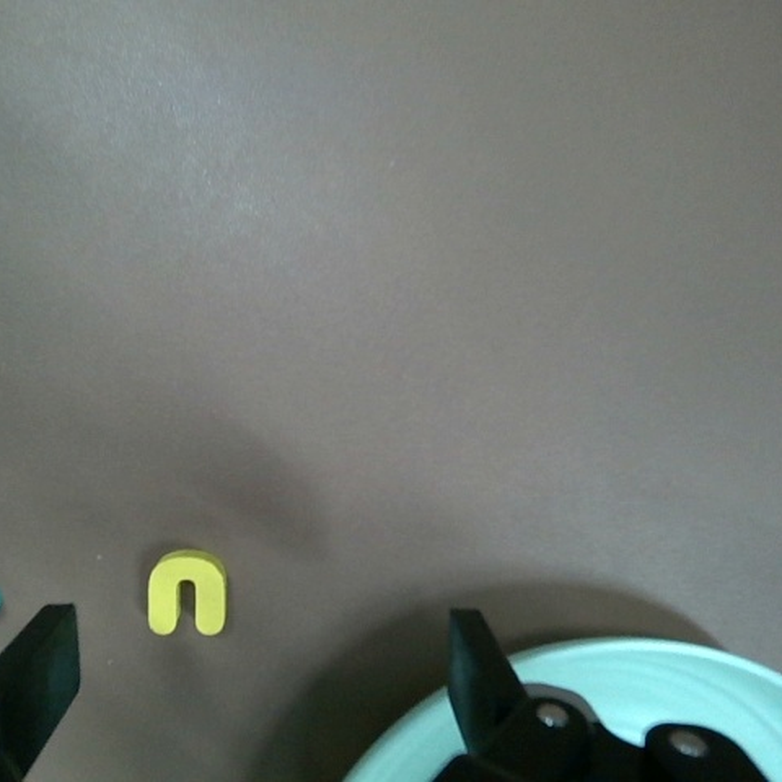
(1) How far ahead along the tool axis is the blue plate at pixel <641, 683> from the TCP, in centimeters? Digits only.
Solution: 2.9
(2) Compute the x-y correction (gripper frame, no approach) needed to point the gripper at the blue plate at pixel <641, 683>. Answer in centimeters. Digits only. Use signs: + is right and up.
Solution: 11.6, -3.6
